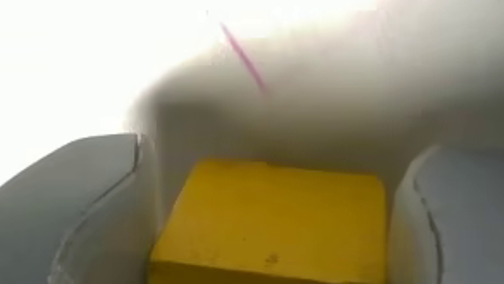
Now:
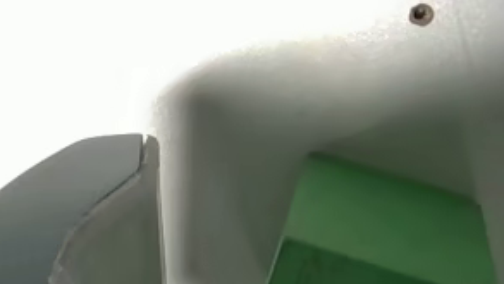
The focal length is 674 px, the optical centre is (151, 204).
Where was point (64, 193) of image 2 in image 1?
moved
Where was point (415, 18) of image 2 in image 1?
out of view
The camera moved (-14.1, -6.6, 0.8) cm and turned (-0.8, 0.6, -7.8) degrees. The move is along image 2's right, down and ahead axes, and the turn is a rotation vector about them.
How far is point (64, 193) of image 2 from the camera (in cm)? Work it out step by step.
Same point in image 1: it moved, so can't triangulate
Depth ≈ 9.9 cm
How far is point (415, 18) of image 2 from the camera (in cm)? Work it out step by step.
Same point in image 1: out of view, so can't triangulate
Depth ≈ 13.6 cm
